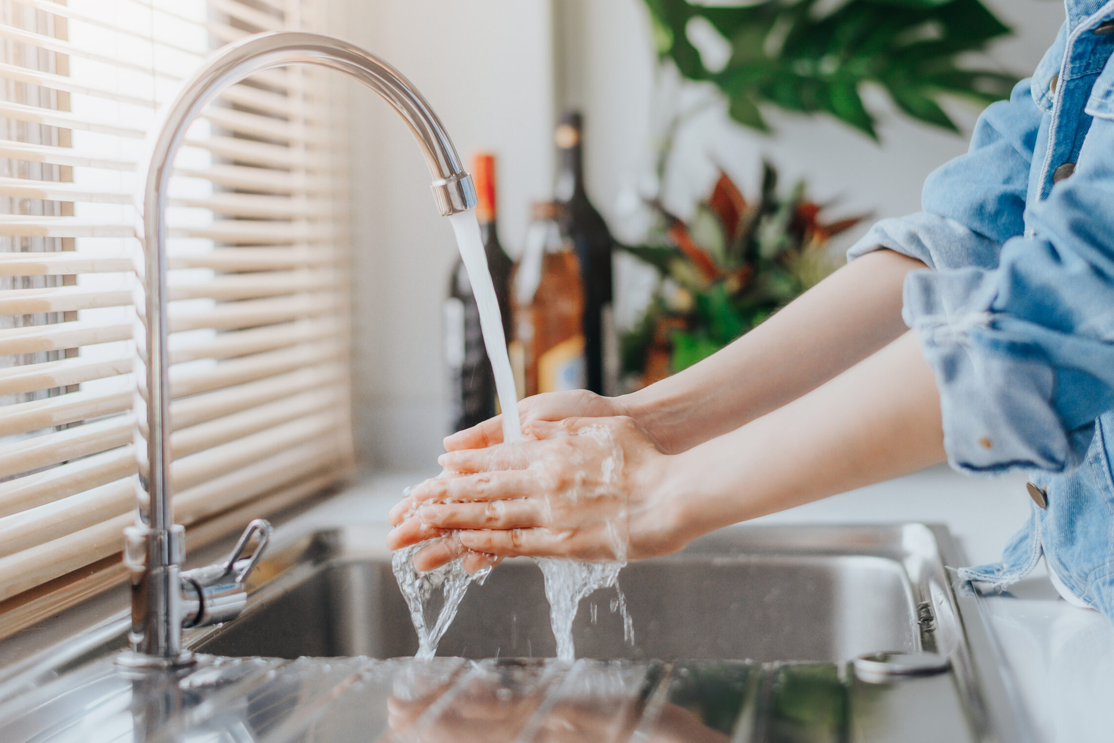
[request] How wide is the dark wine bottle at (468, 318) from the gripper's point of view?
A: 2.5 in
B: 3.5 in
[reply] A
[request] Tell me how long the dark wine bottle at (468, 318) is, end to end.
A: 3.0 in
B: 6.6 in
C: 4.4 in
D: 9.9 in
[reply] D
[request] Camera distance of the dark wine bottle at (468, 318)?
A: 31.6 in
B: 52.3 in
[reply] B
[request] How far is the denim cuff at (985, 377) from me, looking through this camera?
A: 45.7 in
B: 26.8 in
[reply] B
